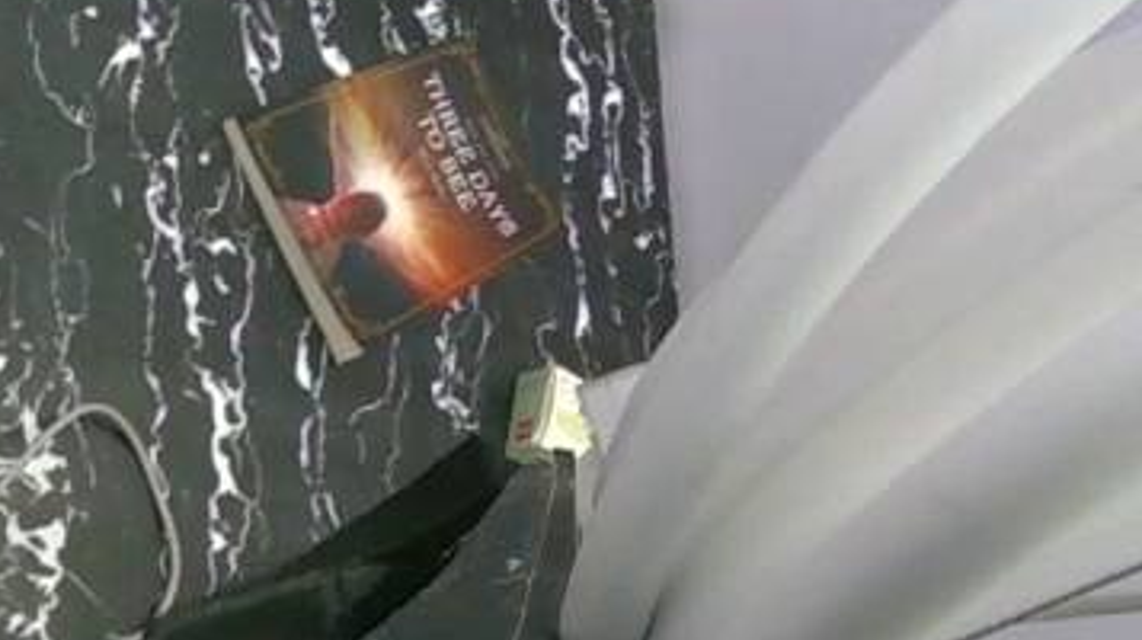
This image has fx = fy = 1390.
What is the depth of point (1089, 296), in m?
0.084
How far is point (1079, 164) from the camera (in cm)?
9.3
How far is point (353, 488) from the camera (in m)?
0.758
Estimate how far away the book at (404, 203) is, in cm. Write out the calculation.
True size ~ 14.4 cm
Edge pixels: (340, 79), (454, 298)
Size in the image = sqrt((454 - 340)**2 + (298 - 79)**2) = 247 px
Depth = focal length * true size / size in the image = 1390 * 14.4 / 247 = 81.0 cm
